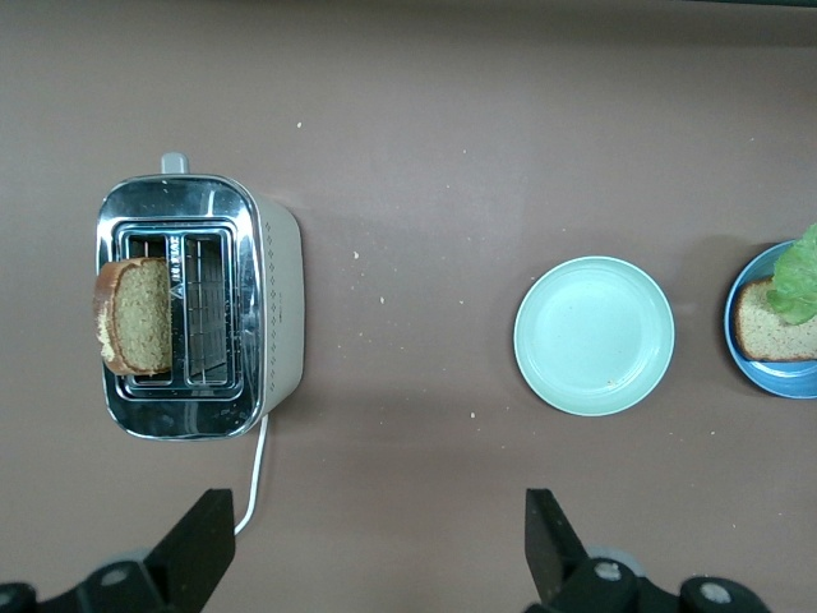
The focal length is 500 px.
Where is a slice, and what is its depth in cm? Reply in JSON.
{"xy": [132, 293], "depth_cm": 42.5}
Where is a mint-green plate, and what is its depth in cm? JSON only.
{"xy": [594, 331], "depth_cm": 62.4}
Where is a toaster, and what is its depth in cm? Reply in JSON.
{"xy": [227, 242], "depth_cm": 44.7}
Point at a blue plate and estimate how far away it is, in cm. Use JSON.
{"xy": [789, 379], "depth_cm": 61.9}
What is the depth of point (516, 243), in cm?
62.6
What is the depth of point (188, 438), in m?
0.461
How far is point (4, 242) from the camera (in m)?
0.635
